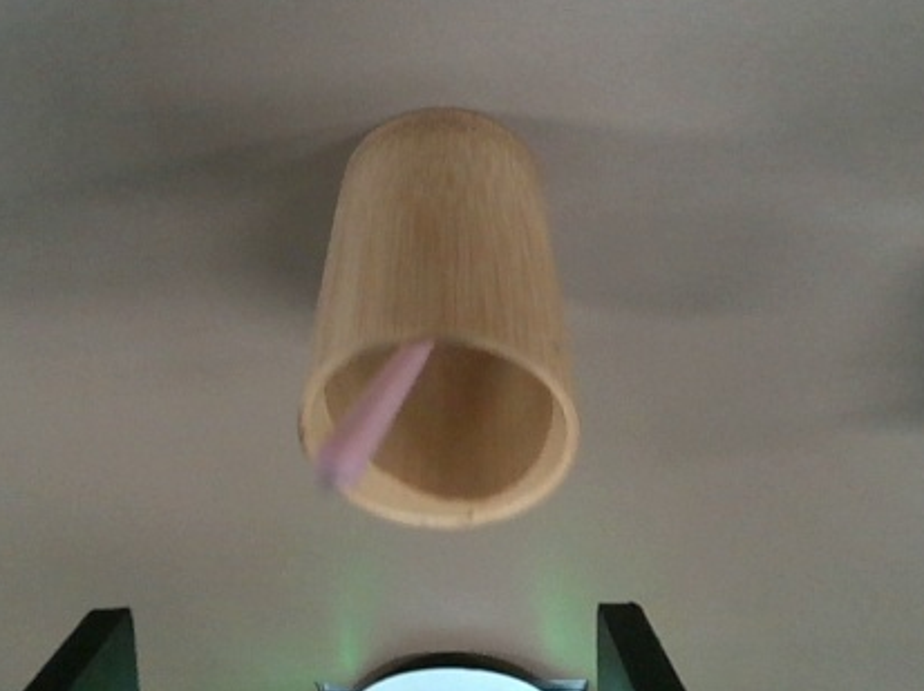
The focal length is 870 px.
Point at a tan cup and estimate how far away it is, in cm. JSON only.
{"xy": [437, 256], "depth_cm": 26.0}
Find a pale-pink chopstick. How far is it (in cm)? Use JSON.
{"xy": [354, 441], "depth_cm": 19.1}
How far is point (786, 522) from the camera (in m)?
0.48
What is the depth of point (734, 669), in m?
0.58
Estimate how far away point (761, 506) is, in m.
0.47
